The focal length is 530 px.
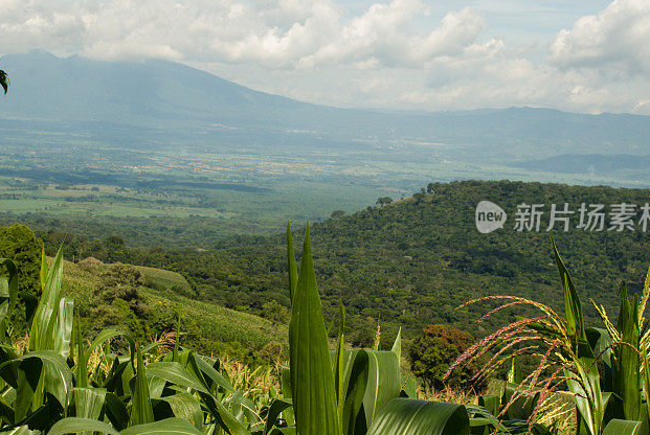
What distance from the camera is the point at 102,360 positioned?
7.03 feet

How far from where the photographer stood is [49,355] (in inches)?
46.7

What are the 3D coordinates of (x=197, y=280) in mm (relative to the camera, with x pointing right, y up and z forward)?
(-10402, -5154, 42709)

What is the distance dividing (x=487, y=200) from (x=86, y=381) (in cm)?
7533

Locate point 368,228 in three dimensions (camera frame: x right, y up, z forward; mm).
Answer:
(6186, -1577, 76671)

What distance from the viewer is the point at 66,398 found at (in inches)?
46.8

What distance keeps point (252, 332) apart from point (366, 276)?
33014 millimetres

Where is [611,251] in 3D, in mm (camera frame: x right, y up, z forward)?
(30357, -3620, 58854)

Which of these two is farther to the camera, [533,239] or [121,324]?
[533,239]

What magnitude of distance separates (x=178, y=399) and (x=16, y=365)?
486mm

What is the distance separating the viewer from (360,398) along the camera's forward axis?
0.96 metres

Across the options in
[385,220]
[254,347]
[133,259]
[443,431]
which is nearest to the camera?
[443,431]

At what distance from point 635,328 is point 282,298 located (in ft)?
130

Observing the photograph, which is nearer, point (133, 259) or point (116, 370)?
point (116, 370)

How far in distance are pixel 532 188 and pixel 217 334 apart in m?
56.7

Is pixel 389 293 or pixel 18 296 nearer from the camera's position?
pixel 18 296

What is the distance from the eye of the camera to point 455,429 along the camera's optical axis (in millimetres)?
752

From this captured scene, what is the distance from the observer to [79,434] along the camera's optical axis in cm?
114

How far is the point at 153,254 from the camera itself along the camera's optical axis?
48.7 metres

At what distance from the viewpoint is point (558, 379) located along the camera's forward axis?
896mm

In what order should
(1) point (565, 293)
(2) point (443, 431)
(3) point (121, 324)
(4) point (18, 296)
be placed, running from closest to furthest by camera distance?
(2) point (443, 431) < (1) point (565, 293) < (4) point (18, 296) < (3) point (121, 324)

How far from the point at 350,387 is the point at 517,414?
2.87ft

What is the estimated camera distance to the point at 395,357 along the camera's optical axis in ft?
3.39
